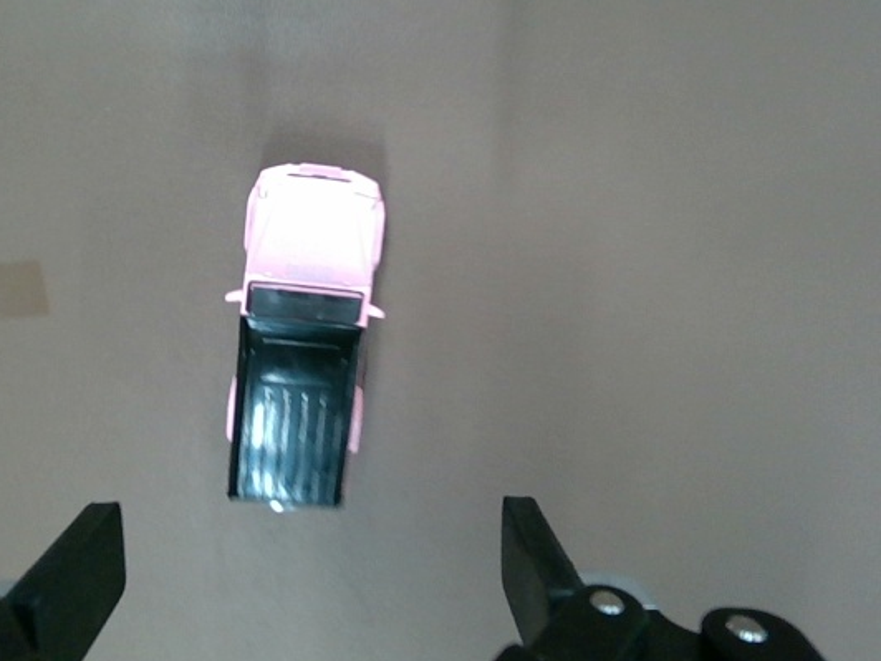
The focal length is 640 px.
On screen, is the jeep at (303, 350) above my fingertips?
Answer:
Yes
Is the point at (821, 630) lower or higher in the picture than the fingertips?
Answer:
Lower
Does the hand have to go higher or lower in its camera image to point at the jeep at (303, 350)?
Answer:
Up
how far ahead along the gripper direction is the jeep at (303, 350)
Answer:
0.065 m
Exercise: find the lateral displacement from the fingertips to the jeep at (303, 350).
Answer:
Left by 0.008 m
